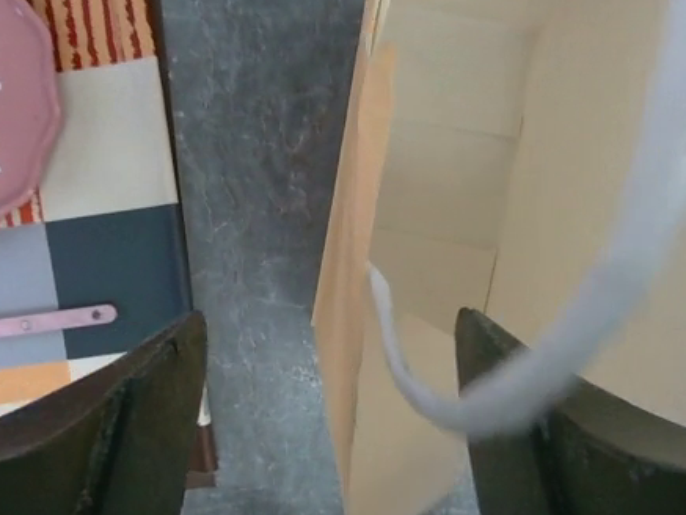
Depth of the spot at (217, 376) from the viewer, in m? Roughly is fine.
0.41m

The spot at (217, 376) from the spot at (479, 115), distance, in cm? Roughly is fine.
24cm

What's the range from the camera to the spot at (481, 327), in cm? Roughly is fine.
13cm

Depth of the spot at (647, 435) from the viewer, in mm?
77mm

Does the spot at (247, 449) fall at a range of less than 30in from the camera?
yes

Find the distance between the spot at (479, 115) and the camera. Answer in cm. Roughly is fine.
37cm

